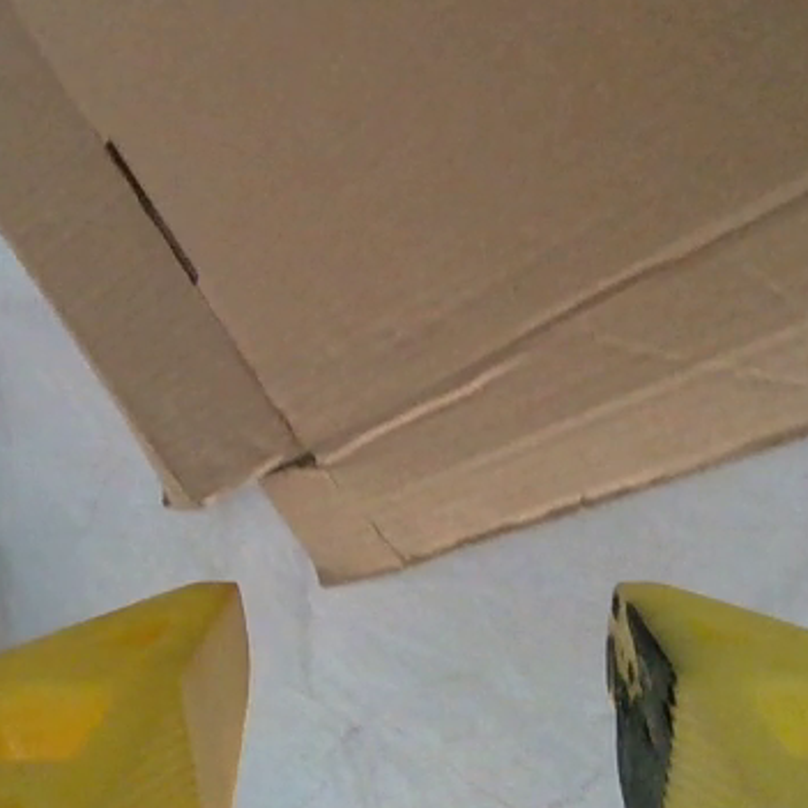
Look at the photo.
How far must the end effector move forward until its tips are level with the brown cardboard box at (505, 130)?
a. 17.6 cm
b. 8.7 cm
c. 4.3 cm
b.
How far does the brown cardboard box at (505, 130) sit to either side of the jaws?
right by 1.5 cm
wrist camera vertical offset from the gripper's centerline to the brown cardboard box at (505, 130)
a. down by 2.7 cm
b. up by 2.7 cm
b.
